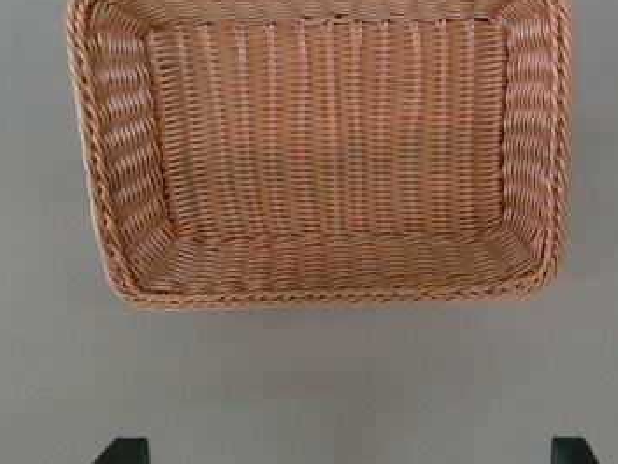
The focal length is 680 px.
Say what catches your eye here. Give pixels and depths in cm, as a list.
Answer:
- brown basket [107,145]: 50.2 cm

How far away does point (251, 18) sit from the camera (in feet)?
1.656

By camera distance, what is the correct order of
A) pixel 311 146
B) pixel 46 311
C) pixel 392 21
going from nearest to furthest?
1. pixel 392 21
2. pixel 311 146
3. pixel 46 311

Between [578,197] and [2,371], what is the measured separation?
516 mm

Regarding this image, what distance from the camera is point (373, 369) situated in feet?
1.992

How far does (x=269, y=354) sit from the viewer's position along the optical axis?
0.609m

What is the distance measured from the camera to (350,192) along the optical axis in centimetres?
55.2

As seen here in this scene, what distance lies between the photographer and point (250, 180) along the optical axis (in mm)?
555

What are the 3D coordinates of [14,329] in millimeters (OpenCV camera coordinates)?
(-247, 82, 616)

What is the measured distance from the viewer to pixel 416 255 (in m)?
0.540

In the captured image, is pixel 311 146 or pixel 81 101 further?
pixel 311 146

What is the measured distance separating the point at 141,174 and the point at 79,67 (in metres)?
0.095

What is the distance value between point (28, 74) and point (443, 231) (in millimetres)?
346

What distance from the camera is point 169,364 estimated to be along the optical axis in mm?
618

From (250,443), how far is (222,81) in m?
0.327

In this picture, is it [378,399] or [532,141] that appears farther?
[378,399]

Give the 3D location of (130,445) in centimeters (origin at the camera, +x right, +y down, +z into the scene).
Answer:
(-3.8, 4.6, 15.6)

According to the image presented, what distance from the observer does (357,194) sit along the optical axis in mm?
553
